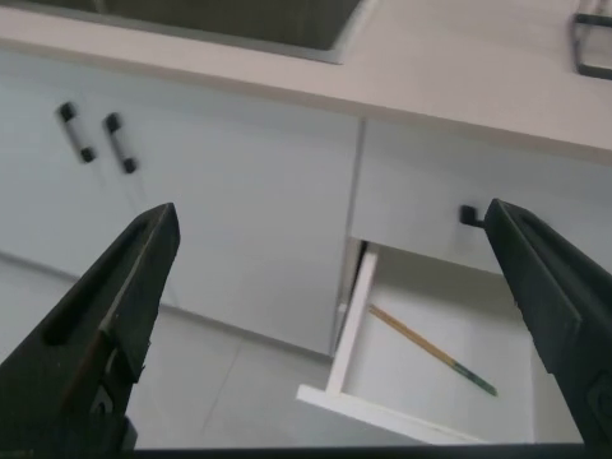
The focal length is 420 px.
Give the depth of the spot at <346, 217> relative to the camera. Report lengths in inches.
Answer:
~22.6 inches
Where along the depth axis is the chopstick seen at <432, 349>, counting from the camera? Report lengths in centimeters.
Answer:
~67.7 centimeters
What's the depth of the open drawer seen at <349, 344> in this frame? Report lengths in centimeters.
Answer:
~53.0 centimeters
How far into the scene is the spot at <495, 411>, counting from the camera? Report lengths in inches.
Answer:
~24.5 inches
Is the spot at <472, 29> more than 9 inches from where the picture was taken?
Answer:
yes
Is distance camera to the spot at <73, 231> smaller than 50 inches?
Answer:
yes
